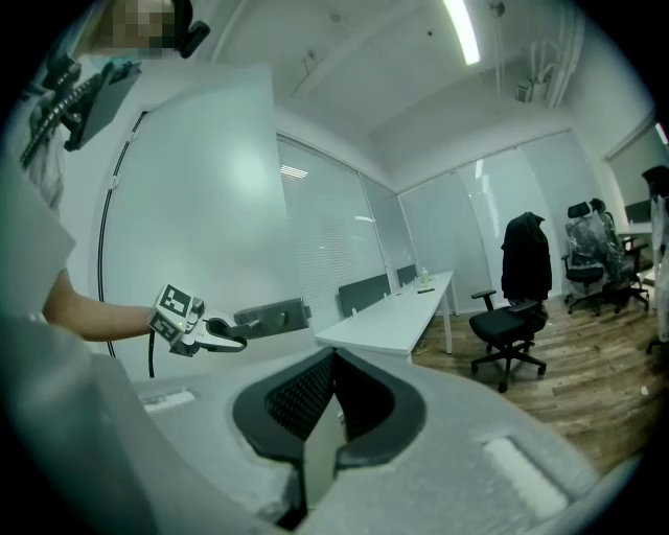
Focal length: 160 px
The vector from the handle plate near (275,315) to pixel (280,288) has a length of 21.8 inches.
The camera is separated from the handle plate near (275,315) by 13.2 inches.
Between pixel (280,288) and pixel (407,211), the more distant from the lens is pixel (407,211).
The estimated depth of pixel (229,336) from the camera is 11.0 inches.
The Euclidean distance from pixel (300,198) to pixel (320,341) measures 39.2 inches.
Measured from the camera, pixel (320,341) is 34.8 inches away.
